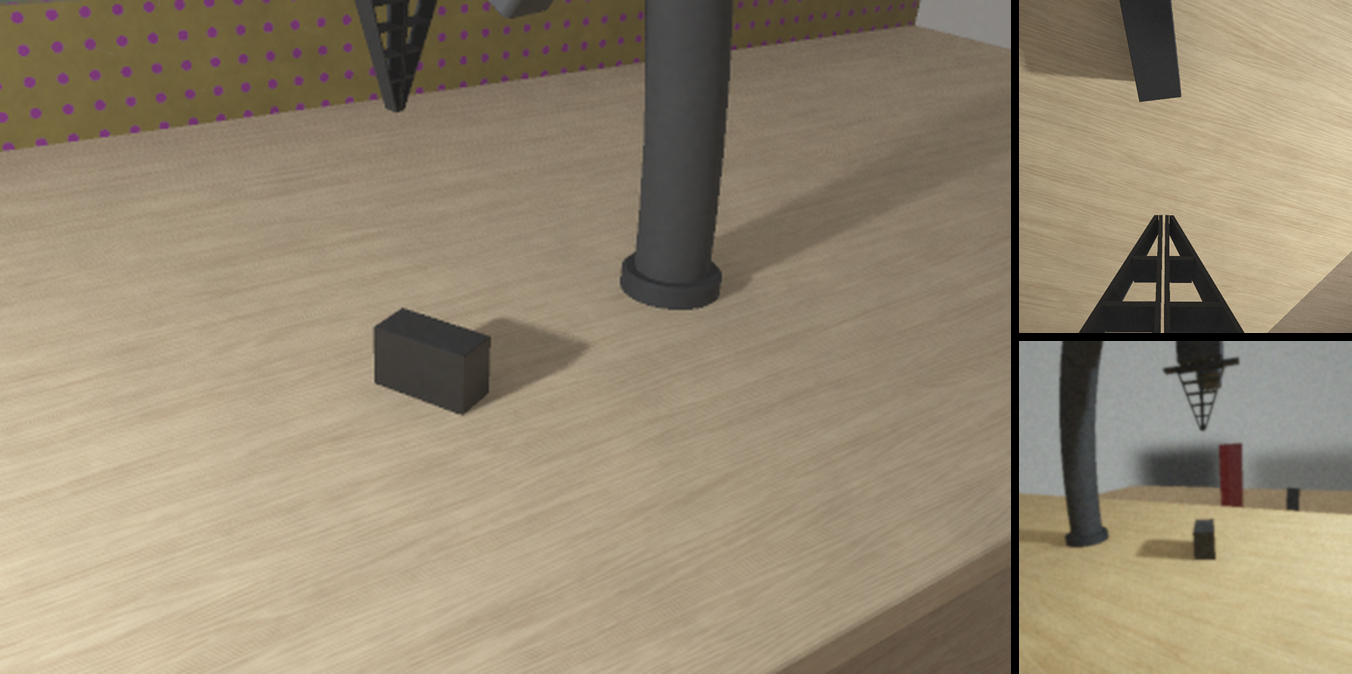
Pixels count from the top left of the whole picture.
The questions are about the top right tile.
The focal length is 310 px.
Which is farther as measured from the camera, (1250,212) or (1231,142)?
(1250,212)

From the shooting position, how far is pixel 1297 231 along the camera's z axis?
1.403 ft

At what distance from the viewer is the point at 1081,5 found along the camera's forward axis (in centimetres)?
25.8

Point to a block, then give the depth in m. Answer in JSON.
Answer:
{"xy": [1152, 48], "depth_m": 0.234}

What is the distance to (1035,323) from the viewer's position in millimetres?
539

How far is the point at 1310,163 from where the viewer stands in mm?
363

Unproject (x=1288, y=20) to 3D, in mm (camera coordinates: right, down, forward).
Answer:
(90, -128, 274)

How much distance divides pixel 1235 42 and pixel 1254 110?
2.84 inches

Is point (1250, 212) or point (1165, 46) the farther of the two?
point (1250, 212)

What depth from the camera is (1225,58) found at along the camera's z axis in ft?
0.953

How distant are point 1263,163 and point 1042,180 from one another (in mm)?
262

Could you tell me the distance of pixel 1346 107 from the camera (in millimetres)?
325

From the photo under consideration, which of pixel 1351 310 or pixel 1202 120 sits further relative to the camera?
pixel 1351 310

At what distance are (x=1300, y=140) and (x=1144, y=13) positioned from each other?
0.708 ft

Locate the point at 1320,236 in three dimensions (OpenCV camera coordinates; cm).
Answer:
(18.7, 9.7, 43.6)

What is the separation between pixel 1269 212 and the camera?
1.331ft

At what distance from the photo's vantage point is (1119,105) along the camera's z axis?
0.312m

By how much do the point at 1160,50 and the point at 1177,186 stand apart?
17.9 cm
